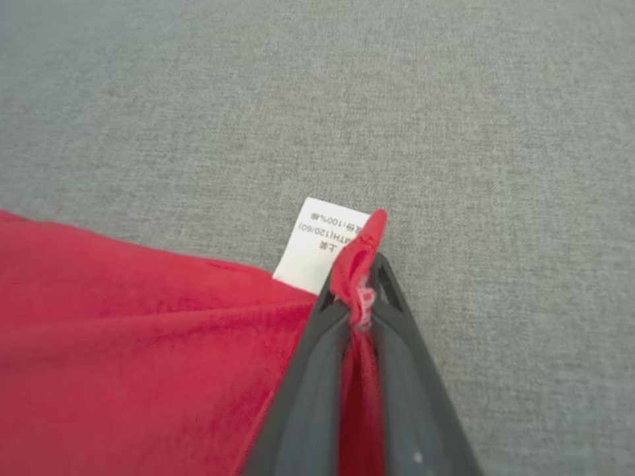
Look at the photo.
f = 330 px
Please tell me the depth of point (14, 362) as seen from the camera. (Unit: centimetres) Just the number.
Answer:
9.8
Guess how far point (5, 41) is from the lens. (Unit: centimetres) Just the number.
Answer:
19.8
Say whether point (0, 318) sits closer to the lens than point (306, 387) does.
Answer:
no
